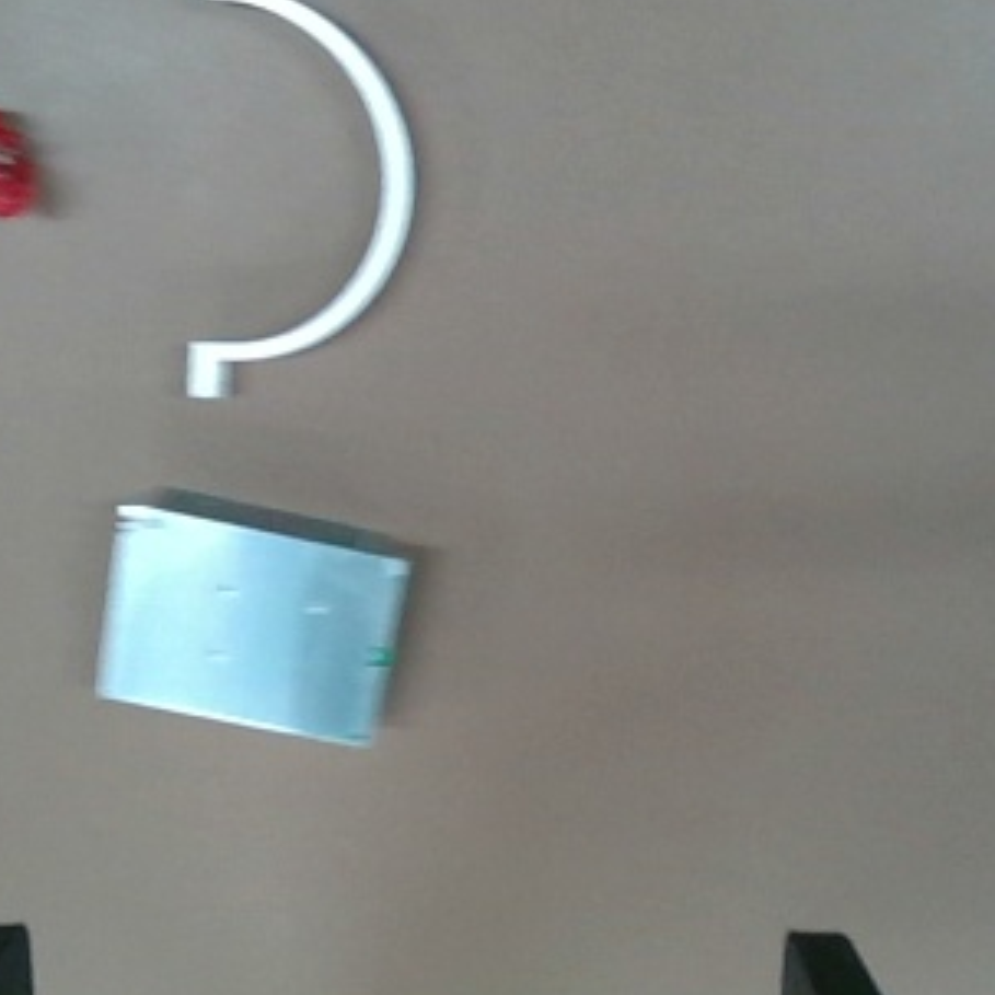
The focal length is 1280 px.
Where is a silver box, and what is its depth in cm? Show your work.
Position in the image: (247, 619)
Opposite edges: (111, 588), (395, 642)
Apparent size = sqrt((395 - 111)^2 + (642 - 588)^2) = 289 px
Real size: about 13.4 cm
Distance from the camera = focal length * real size / apparent size = 1280 * 13.4 / 289 = 59.3 cm
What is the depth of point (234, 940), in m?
0.686
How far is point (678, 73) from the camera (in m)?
0.563
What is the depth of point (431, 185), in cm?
57.6
